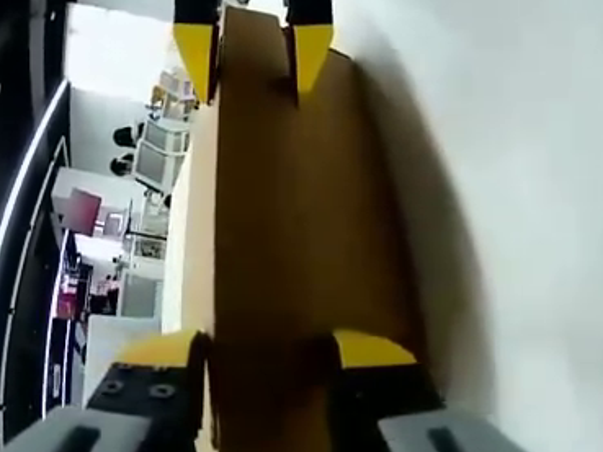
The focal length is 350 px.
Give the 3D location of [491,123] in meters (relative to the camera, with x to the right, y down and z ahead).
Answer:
(0.095, -0.046, 0.145)

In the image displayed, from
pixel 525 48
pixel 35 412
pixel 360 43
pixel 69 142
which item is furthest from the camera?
pixel 69 142

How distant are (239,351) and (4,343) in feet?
17.84

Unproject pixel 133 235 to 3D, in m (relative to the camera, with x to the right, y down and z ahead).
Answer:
(-1.732, 0.136, 3.265)

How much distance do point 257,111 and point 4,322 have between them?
535.9 cm

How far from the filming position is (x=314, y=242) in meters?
0.15

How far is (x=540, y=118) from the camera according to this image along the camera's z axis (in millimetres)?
119

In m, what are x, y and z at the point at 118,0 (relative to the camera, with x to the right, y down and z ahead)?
(-2.564, -3.205, 3.615)

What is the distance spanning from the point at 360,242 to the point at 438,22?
0.14 metres

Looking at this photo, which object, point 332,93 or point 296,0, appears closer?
point 296,0

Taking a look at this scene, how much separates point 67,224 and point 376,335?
372.2 centimetres

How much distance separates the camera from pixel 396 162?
0.661ft

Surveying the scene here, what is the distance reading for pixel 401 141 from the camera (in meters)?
0.20

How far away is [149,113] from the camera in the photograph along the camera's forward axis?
169.09 inches

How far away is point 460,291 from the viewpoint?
15.2cm

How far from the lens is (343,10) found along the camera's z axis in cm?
27.7

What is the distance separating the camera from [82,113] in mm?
4585

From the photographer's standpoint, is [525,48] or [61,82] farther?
[61,82]

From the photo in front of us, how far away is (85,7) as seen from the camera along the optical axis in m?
3.54

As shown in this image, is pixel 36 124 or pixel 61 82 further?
pixel 61 82

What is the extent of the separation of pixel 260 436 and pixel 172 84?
4.93 m

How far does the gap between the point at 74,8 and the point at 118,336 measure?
5.15 metres

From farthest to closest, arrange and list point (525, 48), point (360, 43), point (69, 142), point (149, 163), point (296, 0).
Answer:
point (69, 142)
point (149, 163)
point (360, 43)
point (296, 0)
point (525, 48)
